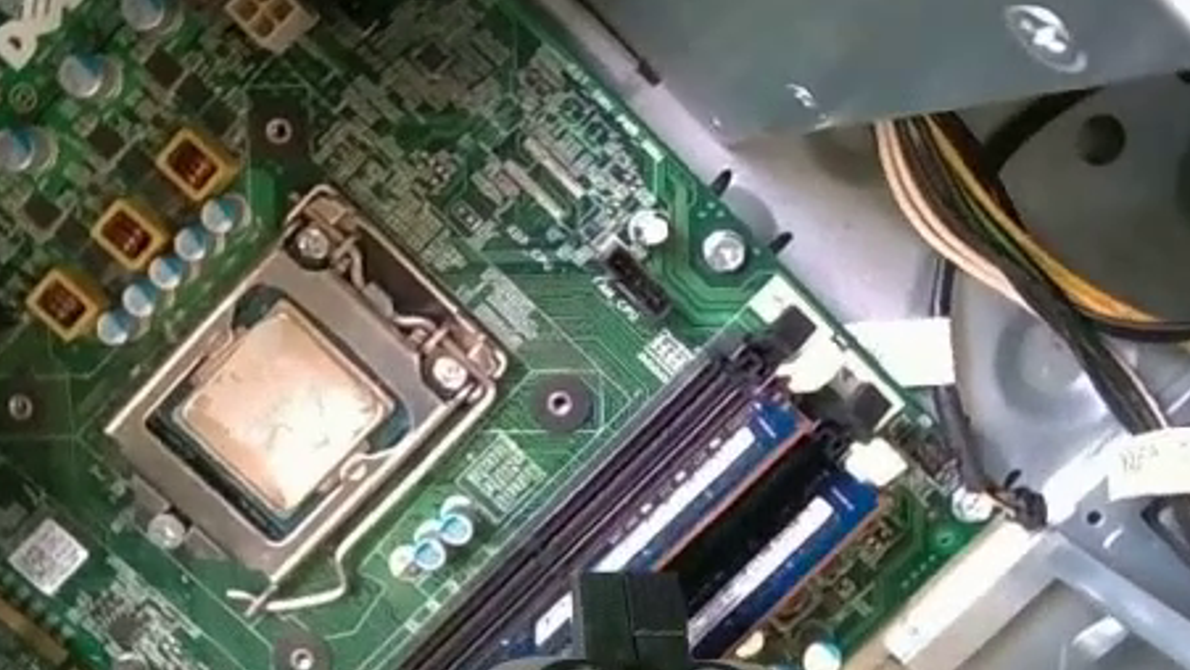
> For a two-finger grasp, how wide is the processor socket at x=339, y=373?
I'd put it at 6.6 cm.
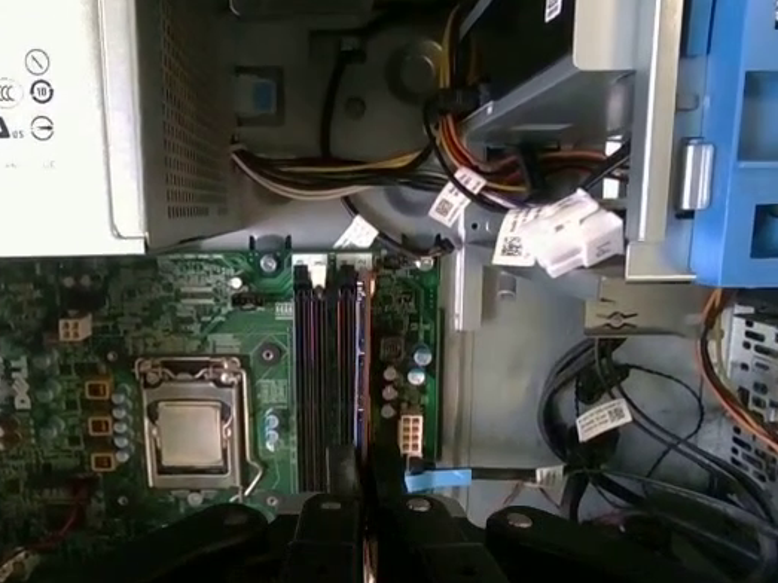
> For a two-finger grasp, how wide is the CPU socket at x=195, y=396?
I'd put it at 5.1 cm.
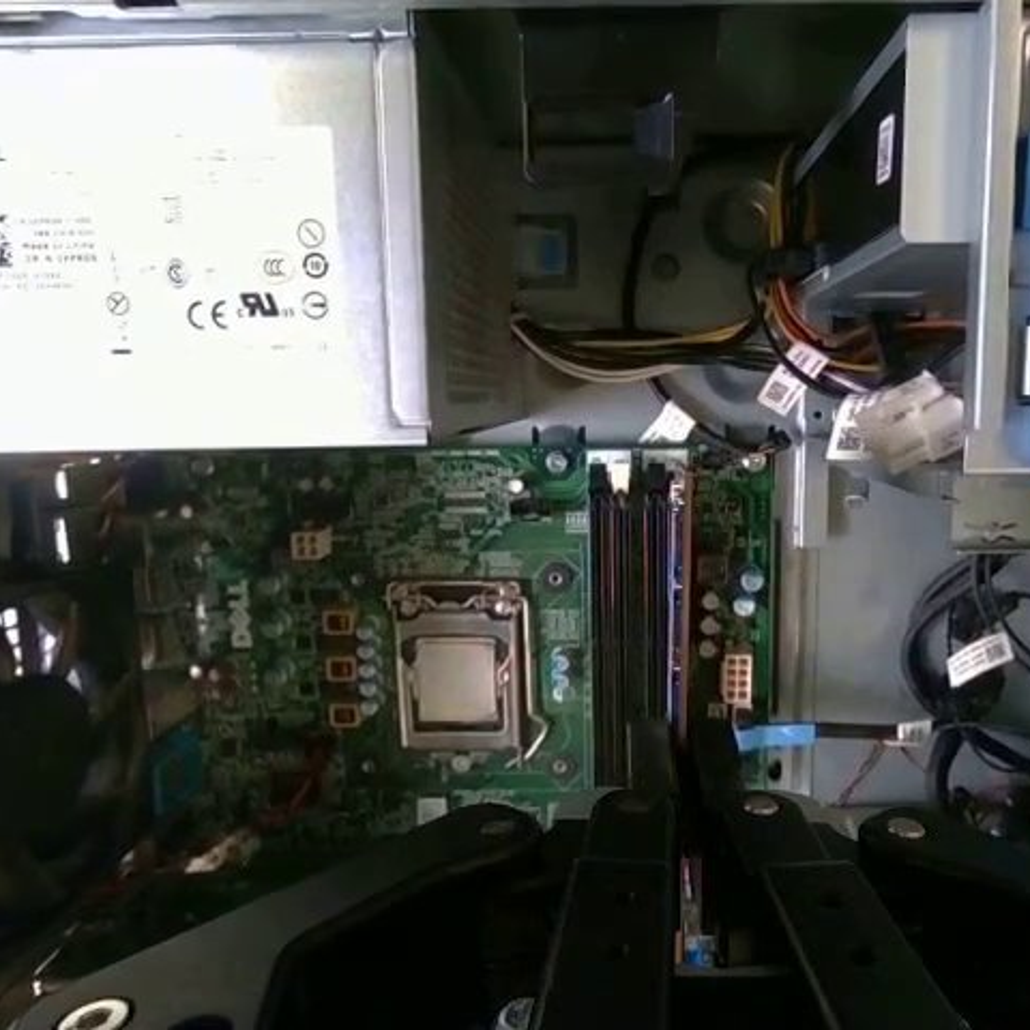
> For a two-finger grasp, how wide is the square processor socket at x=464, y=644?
I'd put it at 5.1 cm.
